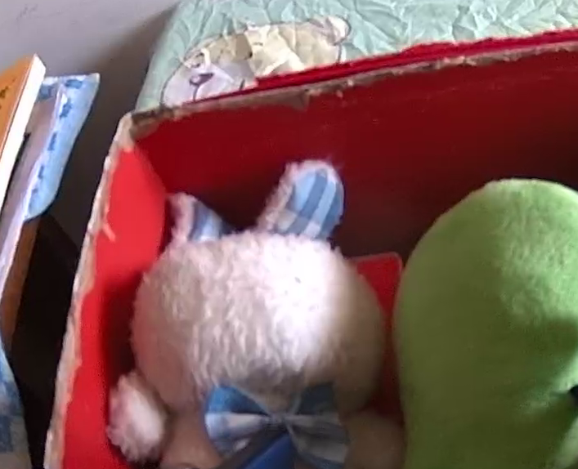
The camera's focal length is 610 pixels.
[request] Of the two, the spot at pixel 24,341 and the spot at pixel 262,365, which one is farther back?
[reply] the spot at pixel 24,341
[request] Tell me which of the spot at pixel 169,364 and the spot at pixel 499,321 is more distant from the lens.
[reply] the spot at pixel 169,364
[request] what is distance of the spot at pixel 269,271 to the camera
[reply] 0.166 metres
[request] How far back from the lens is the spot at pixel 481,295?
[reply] 0.144 metres
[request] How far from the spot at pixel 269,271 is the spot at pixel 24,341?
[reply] 0.358 metres
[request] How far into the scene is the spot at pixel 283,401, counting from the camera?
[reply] 0.165 metres
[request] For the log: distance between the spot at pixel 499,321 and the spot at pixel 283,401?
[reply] 0.064 metres
